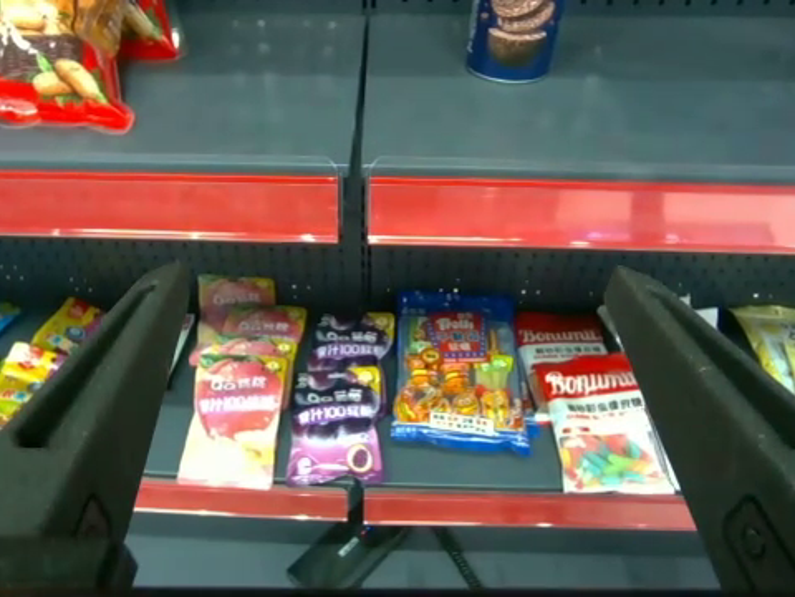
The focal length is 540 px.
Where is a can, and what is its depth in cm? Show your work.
Location: (505, 30)
Opposite edges: (469, 41), (555, 41)
Apparent size = 555 - 469 = 86 px
Physical size ≈ 6.2 cm
Depth = focal length · physical size / apparent size = 540 · 6.2 / 86 = 38.9 cm
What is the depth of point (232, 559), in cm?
90.3
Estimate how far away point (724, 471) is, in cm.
8.9
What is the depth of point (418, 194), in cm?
31.5
